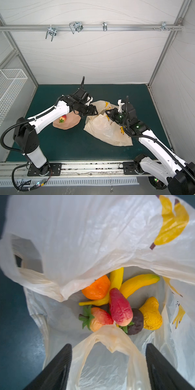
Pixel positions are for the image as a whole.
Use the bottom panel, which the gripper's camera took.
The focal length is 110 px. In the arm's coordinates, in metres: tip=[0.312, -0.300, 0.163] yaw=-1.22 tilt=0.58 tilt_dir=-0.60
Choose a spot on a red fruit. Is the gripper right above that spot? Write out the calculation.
Red fruit: at (120, 309)
Spot straight below the gripper: (73, 307)
Error right in the image ≈ 0.071 m
Error up in the image ≈ 0.004 m
Image right, in the arm's axes = (cos(yaw), sin(yaw)) = (cos(-1.22), sin(-1.22)) = (0.344, -0.939)
Image up, in the arm's axes = (-sin(yaw), cos(yaw)) = (0.939, 0.344)
Move = error right · image right + error up · image up = 0.071 · (0.344, -0.939) + 0.004 · (0.939, 0.344) = (0.028, -0.065) m
New position = tip + move = (0.312, -0.300) + (0.028, -0.065) = (0.340, -0.365) m
Length of the move = √(0.028² + (-0.065)²) = 0.071 m
Lined up (within 0.02 m)? 0.071 ≥ 0.02, so no
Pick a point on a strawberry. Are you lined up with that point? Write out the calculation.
Strawberry: at (100, 319)
Spot straight below the gripper: (73, 307)
Error right in the image ≈ 0.040 m
Error up in the image ≈ -0.016 m
Image right, in the arm's axes = (cos(yaw), sin(yaw)) = (cos(-1.22), sin(-1.22)) = (0.344, -0.939)
Image up, in the arm's axes = (-sin(yaw), cos(yaw)) = (0.939, 0.344)
Move = error right · image right + error up · image up = 0.040 · (0.344, -0.939) + (-0.016) · (0.939, 0.344) = (-0.001, -0.043) m
New position = tip + move = (0.312, -0.300) + (-0.001, -0.043) = (0.311, -0.343) m
Length of the move = √((-0.001)² + (-0.043)²) = 0.043 m
Lined up (within 0.02 m)? 0.043 ≥ 0.02, so no
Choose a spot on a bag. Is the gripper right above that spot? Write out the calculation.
Bag: at (106, 237)
Spot straight below the gripper: (73, 307)
Error right in the image ≈ 0.005 m
Error up in the image ≈ 0.093 m
Image right, in the arm's axes = (cos(yaw), sin(yaw)) = (cos(-1.22), sin(-1.22)) = (0.344, -0.939)
Image up, in the arm's axes = (-sin(yaw), cos(yaw)) = (0.939, 0.344)
Move = error right · image right + error up · image up = 0.005 · (0.344, -0.939) + 0.093 · (0.939, 0.344) = (0.089, 0.027) m
New position = tip + move = (0.312, -0.300) + (0.089, 0.027) = (0.401, -0.273) m
Length of the move = √(0.089² + 0.027²) = 0.093 m
Lined up (within 0.02 m)? 0.093 ≥ 0.02, so no
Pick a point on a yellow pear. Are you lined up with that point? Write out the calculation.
Yellow pear: at (151, 315)
Spot straight below the gripper: (73, 307)
Error right in the image ≈ 0.179 m
Error up in the image ≈ -0.032 m
Image right, in the arm's axes = (cos(yaw), sin(yaw)) = (cos(-1.22), sin(-1.22)) = (0.344, -0.939)
Image up, in the arm's axes = (-sin(yaw), cos(yaw)) = (0.939, 0.344)
Move = error right · image right + error up · image up = 0.179 · (0.344, -0.939) + (-0.032) · (0.939, 0.344) = (0.032, -0.179) m
New position = tip + move = (0.312, -0.300) + (0.032, -0.179) = (0.344, -0.479) m
Length of the move = √(0.032² + (-0.179)²) = 0.182 m
Lined up (within 0.02 m)? 0.182 ≥ 0.02, so no
